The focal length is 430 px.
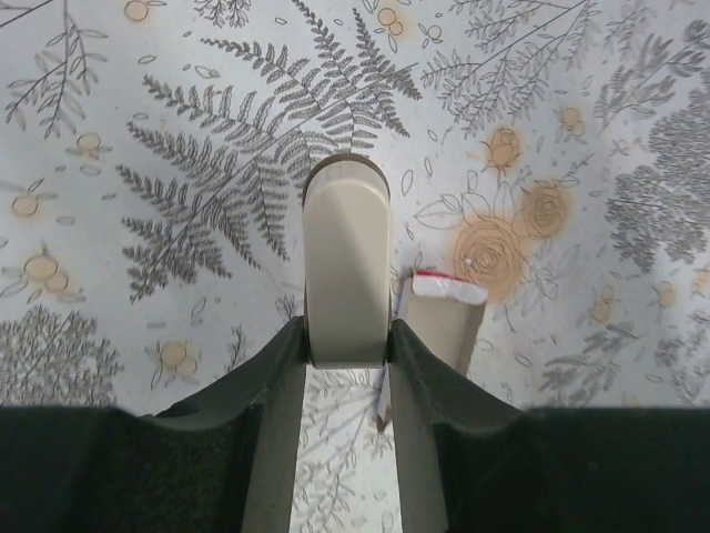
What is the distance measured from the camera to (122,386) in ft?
0.575

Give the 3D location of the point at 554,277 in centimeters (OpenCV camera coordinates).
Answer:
(10.4, 0.3, 22.8)

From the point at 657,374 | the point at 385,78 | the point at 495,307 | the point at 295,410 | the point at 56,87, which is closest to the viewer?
the point at 295,410

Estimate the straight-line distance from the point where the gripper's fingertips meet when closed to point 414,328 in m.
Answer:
0.065

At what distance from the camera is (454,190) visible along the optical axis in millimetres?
210

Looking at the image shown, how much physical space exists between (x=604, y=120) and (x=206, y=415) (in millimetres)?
250

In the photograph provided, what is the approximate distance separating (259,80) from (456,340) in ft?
0.491

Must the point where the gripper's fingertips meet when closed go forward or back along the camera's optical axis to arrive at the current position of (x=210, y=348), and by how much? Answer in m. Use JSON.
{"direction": "forward", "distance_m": 0.034}

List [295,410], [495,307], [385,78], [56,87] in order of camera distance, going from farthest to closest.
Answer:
1. [495,307]
2. [385,78]
3. [56,87]
4. [295,410]

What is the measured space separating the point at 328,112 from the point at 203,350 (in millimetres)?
117

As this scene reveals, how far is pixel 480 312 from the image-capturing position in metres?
0.205

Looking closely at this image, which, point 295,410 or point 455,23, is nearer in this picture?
point 295,410

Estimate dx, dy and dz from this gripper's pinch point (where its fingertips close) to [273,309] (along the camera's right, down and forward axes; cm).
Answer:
(-3.3, -0.2, 4.1)

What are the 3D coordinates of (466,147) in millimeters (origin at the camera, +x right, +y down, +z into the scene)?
(53, -61, 211)

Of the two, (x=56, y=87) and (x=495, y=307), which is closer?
(x=56, y=87)

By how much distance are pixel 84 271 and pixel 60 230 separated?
0.018 m

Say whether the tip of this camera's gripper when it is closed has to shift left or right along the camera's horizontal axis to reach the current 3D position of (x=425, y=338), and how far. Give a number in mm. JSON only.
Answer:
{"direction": "right", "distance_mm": 36}

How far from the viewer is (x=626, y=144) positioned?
0.236 meters

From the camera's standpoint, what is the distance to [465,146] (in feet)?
0.690

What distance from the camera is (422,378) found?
0.092m

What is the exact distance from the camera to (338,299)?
11.5 centimetres

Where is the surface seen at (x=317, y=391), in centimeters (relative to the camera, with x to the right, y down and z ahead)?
(-1.8, 5.4, 19.7)

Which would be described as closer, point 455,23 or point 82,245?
point 82,245

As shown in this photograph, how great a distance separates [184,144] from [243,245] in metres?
0.048

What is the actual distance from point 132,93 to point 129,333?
9.6 cm

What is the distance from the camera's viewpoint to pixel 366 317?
118 millimetres

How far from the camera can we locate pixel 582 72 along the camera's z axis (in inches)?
8.91
